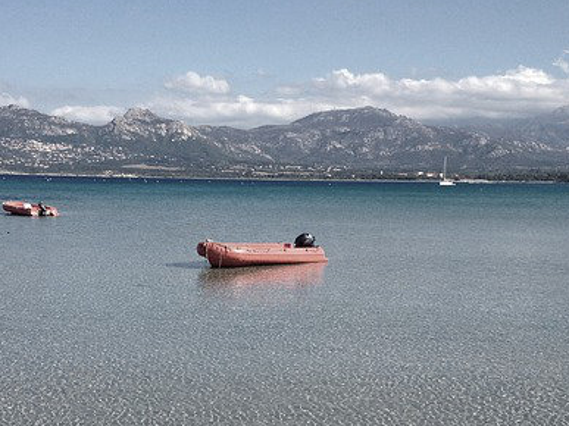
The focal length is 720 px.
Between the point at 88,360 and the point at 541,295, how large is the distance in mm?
24502

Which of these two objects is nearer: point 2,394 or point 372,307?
point 2,394

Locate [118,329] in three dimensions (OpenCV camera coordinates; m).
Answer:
(-6.43, 4.53, 27.38)

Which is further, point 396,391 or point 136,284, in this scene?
point 136,284

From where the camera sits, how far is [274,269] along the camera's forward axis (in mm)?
46789

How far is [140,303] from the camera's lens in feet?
109

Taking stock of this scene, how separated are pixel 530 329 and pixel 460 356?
5.86m

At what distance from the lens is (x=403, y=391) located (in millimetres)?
20825

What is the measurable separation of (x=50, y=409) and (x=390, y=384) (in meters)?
9.76

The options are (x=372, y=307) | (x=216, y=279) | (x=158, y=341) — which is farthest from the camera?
(x=216, y=279)

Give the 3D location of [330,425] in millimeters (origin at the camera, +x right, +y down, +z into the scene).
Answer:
(1122, 5276, 17856)

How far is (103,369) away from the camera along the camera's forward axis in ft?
72.2

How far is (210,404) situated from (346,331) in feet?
33.9

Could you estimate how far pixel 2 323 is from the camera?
27.9m

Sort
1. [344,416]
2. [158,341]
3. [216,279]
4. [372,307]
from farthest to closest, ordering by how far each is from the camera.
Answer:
1. [216,279]
2. [372,307]
3. [158,341]
4. [344,416]

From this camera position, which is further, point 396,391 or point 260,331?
point 260,331

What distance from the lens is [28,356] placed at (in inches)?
913

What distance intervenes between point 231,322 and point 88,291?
996 cm

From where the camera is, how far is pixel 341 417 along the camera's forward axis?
1844 cm

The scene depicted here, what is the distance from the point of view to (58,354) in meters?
23.5

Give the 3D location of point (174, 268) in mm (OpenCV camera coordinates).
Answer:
(-7101, 3565, 45834)

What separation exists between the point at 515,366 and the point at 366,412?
7193 millimetres

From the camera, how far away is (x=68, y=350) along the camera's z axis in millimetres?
24123
